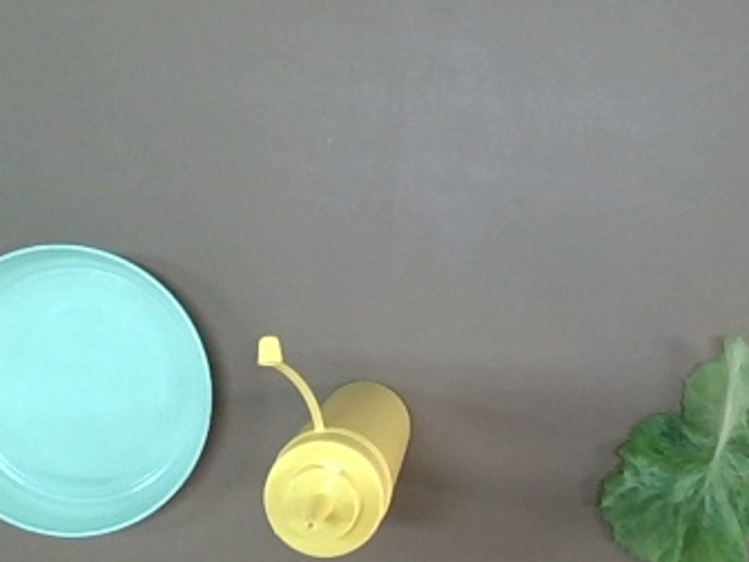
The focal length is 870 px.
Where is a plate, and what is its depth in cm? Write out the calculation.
Position in the image: (63, 371)
Endpoints: (65, 246), (65, 536)
Span in pixels = 536 − 246 = 290 px
Actual span ≈ 19.8 cm
Distance from the camera = focal length × actual span / span in pixels = 870 × 19.8 / 290 = 59.4 cm
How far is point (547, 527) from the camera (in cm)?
60.2
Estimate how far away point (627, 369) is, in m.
0.59
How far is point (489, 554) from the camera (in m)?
0.60
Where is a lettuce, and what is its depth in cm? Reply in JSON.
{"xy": [694, 487], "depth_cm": 58.0}
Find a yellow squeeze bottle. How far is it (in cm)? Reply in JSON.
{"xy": [331, 478], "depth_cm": 42.5}
